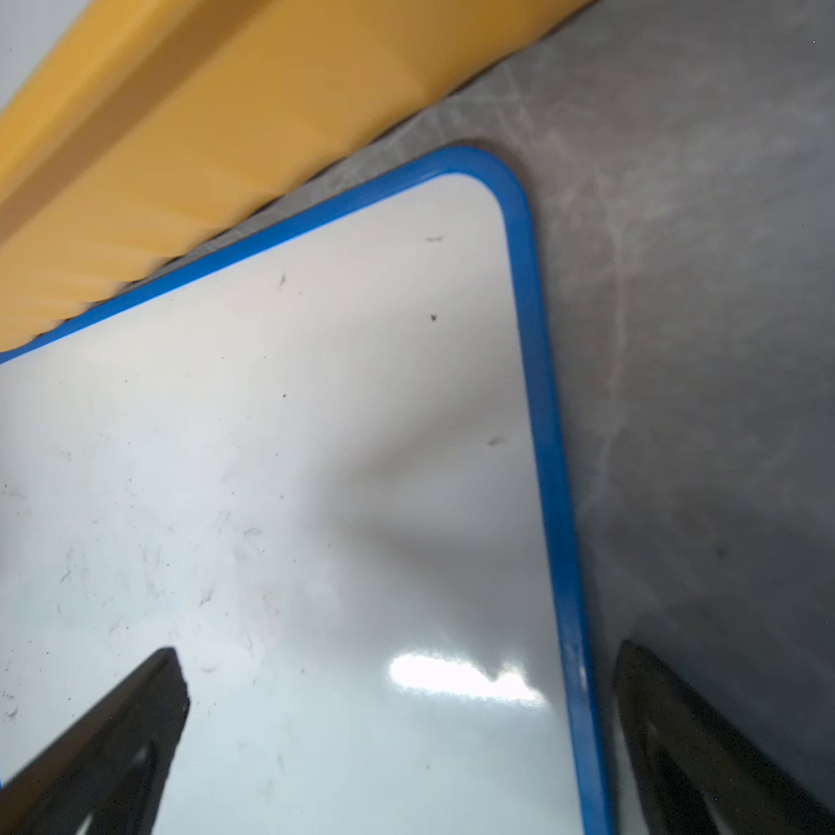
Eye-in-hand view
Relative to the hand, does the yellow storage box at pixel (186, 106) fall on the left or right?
left
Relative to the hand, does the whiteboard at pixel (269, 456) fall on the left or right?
left
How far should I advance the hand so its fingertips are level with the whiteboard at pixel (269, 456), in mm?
59 mm
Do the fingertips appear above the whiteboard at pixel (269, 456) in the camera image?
no
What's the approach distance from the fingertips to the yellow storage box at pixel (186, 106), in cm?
2.9 cm
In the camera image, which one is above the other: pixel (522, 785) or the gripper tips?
the gripper tips
